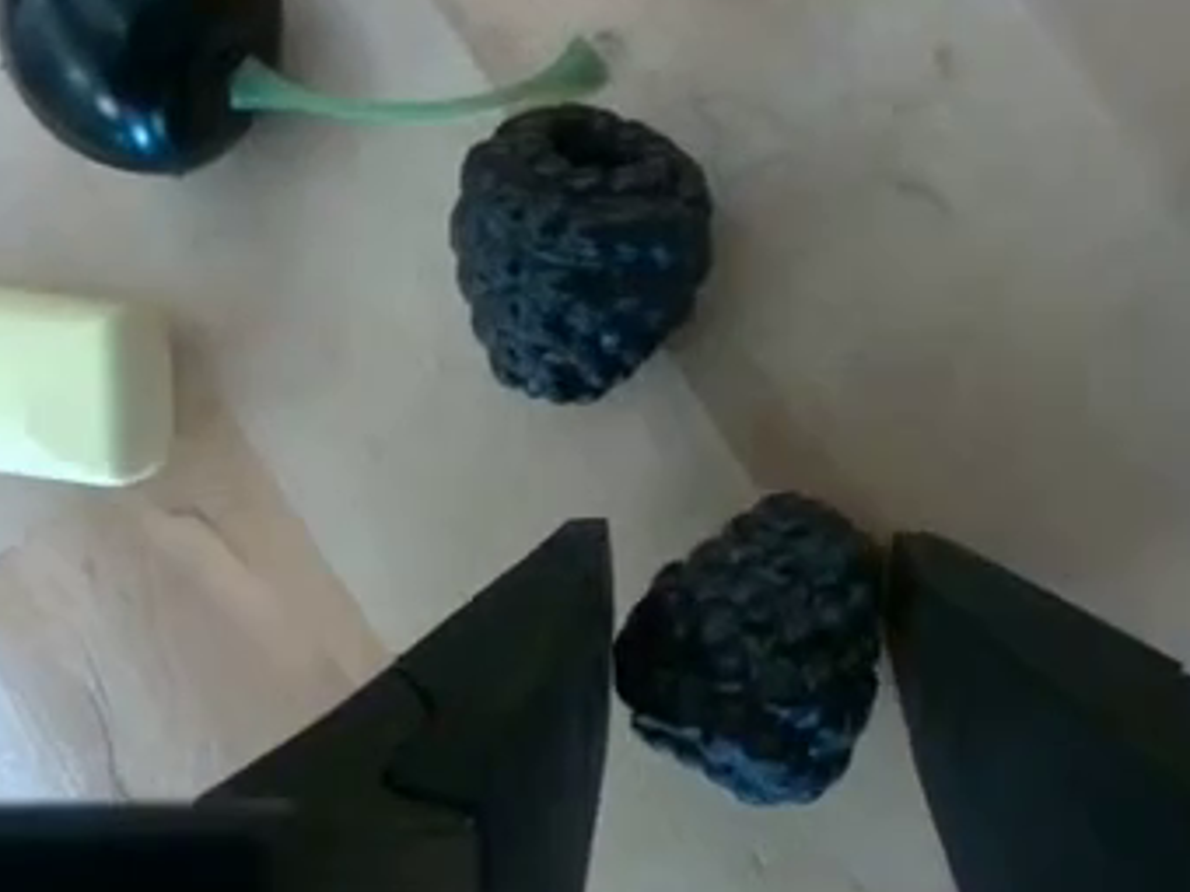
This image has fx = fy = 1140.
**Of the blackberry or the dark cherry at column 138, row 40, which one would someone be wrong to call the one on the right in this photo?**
the dark cherry

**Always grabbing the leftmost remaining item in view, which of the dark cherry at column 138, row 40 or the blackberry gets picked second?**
the blackberry

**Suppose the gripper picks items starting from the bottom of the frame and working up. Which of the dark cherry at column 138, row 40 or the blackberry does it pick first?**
the blackberry

